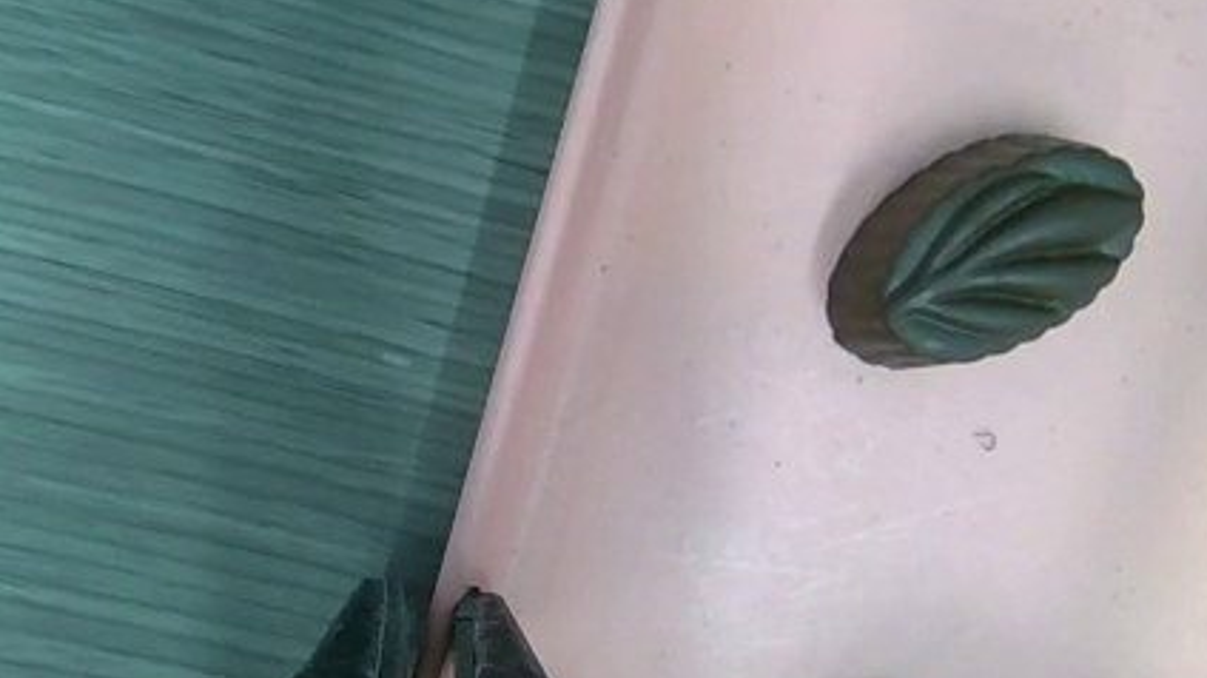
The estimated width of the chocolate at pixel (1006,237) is 2.4 cm.
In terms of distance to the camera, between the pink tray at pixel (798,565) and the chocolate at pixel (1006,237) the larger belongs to the pink tray.
